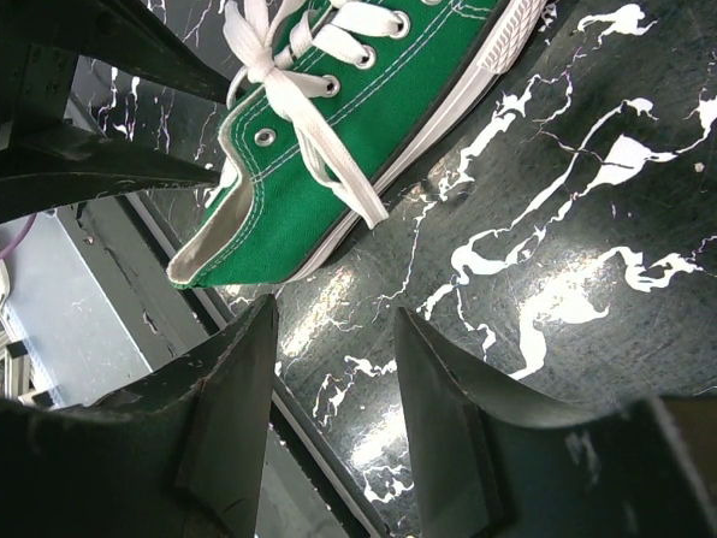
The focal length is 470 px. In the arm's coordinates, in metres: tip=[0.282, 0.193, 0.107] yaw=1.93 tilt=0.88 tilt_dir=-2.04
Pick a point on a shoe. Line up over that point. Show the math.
Shoe: at (395, 45)
Going straight down, the gripper lands at: (466, 252)
Offset right in the image ≈ -0.014 m
Offset up in the image ≈ 0.087 m
Image right, in the arm's axes = (cos(yaw), sin(yaw)) = (cos(1.93), sin(1.93)) = (-0.352, 0.936)
Image up, in the arm's axes = (-sin(yaw), cos(yaw)) = (-0.936, -0.352)
Move = offset right * image right + offset up * image up = -0.014 * (-0.352, 0.936) + 0.087 * (-0.936, -0.352) = (-0.077, -0.044) m
Target = tip + move = (0.282, 0.193) + (-0.077, -0.044) = (0.205, 0.149) m
Length of the move = sqrt((-0.077)^2 + (-0.044)^2) = 0.089 m
Already lined up (within 0.02 m)? 0.089 >= 0.02, so no
